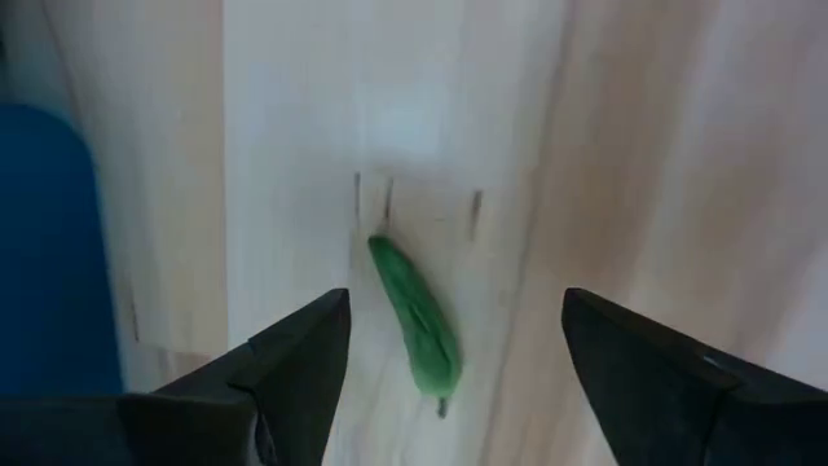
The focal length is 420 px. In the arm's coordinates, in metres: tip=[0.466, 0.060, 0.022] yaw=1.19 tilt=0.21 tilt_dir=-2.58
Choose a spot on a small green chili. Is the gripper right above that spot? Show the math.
Small green chili: pixel (417, 317)
Going straight down, the gripper lands at: (463, 282)
Offset right in the picture ≈ -0.014 m
Offset up in the picture ≈ -0.011 m
Picture right, in the arm's axes = (cos(yaw), sin(yaw)) = (cos(1.19), sin(1.19)) = (0.372, 0.928)
Picture up, in the arm's axes = (-sin(yaw), cos(yaw)) = (-0.928, 0.372)
Move = offset right × picture right + offset up × picture up = -0.014 × (0.372, 0.928) + (-0.011) × (-0.928, 0.372) = (0.005, -0.017) m
Goal = tip + move = (0.466, 0.060) + (0.005, -0.017) = (0.471, 0.043) m
Distance to move = √(0.005² + (-0.017)²) = 0.018 m
Lined up (within 0.02 m)? 0.018 < 0.02, so yes
